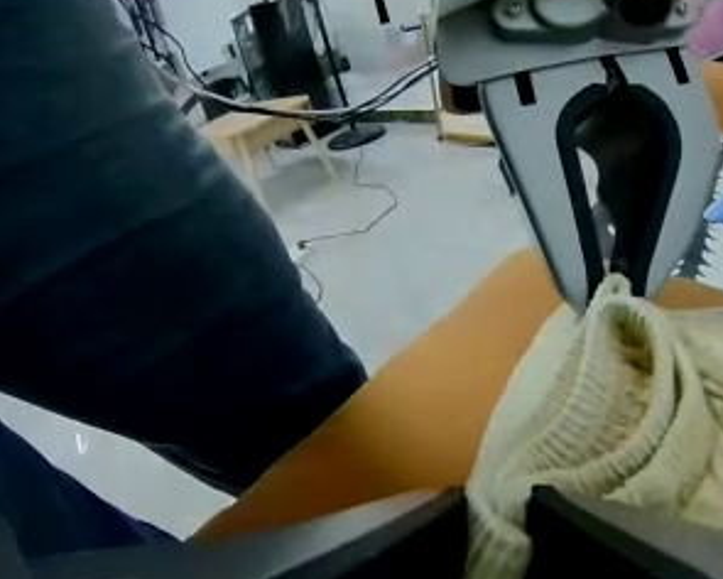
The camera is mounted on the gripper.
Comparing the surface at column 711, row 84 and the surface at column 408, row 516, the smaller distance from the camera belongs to the surface at column 408, row 516.
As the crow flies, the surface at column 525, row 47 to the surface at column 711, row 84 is 815 mm.
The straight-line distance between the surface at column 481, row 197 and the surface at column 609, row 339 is 1418 mm.
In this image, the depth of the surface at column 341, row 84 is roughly 2643 mm.
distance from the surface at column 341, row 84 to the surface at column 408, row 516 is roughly 2992 mm
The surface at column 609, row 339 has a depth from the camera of 107 mm.
